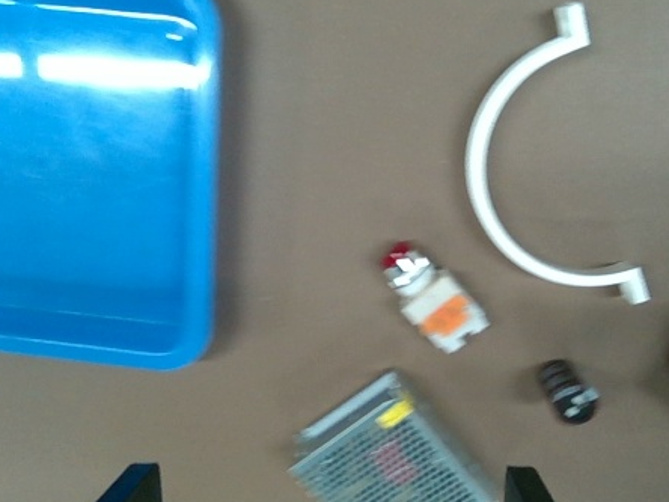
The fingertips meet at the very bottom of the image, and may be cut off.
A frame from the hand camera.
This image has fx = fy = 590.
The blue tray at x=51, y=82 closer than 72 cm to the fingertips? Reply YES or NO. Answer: YES.
